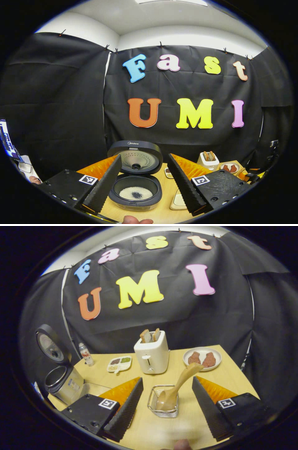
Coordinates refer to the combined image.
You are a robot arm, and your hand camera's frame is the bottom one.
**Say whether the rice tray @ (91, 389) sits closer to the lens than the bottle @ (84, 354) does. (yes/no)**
yes

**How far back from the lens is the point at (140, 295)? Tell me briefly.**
Around 0.687 meters.

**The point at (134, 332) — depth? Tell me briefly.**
0.767 meters from the camera.

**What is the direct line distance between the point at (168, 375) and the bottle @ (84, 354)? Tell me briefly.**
Roughly 0.582 meters in a straight line.

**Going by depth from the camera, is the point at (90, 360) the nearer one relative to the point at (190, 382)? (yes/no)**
no

